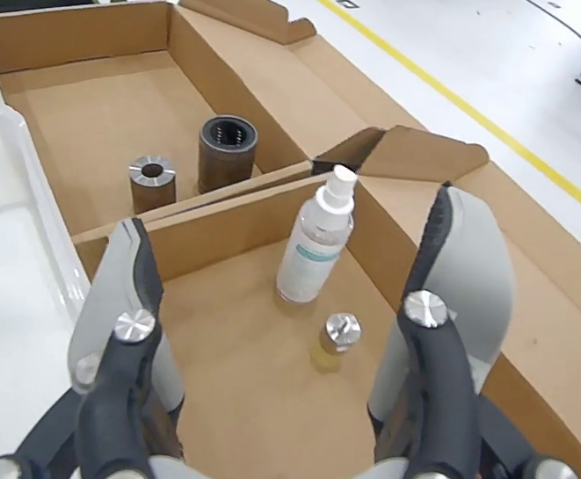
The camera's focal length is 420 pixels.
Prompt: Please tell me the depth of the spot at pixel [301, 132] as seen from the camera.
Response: 40.9 centimetres.

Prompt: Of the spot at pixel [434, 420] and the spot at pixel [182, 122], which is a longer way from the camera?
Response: The spot at pixel [182, 122].

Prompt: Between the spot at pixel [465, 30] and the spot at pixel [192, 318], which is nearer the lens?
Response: The spot at pixel [192, 318].

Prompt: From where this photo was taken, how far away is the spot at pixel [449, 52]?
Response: 228.0 centimetres.

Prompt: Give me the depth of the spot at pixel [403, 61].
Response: 208.0 centimetres.

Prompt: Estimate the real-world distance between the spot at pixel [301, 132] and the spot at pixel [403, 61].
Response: 193.6 centimetres.

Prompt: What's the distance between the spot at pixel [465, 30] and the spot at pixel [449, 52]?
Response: 44.5 centimetres.

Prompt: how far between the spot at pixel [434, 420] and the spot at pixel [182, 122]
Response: 45.3 centimetres.

